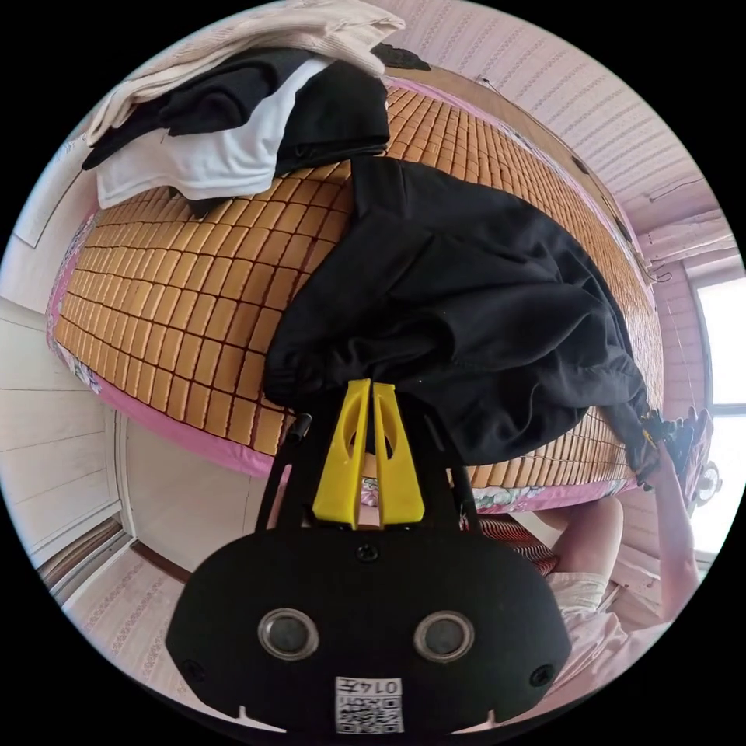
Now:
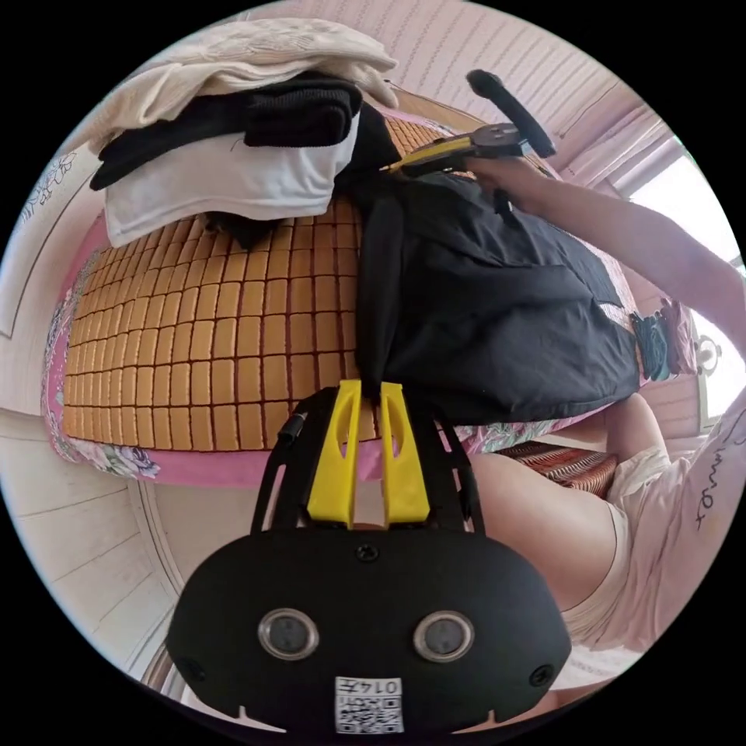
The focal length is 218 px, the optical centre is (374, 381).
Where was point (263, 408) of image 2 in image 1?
[157, 371]
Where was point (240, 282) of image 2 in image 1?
[182, 252]
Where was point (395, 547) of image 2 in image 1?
on the gripper
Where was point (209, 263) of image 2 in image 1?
[173, 227]
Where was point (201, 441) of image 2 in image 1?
[120, 381]
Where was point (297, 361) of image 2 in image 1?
[188, 340]
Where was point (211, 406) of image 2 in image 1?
[131, 356]
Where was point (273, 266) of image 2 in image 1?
[210, 241]
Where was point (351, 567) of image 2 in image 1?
on the gripper
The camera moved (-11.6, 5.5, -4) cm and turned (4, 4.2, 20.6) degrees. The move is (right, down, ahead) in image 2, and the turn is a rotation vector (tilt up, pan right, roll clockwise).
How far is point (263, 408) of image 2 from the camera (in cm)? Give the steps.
In image 1: (157, 371)
Lens distortion: too large to triangulate
Depth by eye ≈ 17.2 cm
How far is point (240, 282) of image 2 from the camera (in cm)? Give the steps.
In image 1: (182, 252)
Lens distortion: too large to triangulate
Depth by eye ≈ 18.3 cm
